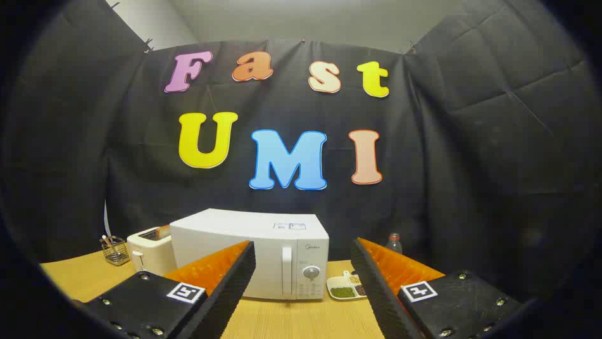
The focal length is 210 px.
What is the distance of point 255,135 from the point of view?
36.13 inches

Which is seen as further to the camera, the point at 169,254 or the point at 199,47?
the point at 199,47

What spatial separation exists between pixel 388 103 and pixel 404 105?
83 millimetres

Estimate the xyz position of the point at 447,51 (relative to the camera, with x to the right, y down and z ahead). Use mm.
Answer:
(659, -600, 604)

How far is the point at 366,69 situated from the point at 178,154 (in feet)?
3.683

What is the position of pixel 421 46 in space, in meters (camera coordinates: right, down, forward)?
(0.654, -0.756, 0.785)

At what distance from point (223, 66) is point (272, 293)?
119.5cm

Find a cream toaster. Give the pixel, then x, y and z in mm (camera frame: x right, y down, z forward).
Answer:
(150, 249), at (-408, 255, 409)

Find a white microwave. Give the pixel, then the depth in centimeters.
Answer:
(261, 250), 42.5 centimeters

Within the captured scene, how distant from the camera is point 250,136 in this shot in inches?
36.23

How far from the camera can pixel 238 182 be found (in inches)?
35.36

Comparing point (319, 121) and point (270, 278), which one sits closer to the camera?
point (270, 278)

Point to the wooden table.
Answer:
[300,330]

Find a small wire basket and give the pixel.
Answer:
(114, 250)

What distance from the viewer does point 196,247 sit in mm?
421

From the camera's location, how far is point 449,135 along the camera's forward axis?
68.7 cm

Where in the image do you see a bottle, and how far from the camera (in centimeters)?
[394,243], 47.9 centimeters

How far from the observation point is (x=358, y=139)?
3.054 ft

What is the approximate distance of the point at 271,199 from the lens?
2.948 feet

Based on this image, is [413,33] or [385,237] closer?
[385,237]

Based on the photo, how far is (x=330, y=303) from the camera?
1.430 ft

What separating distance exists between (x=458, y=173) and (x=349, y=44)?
1.029m
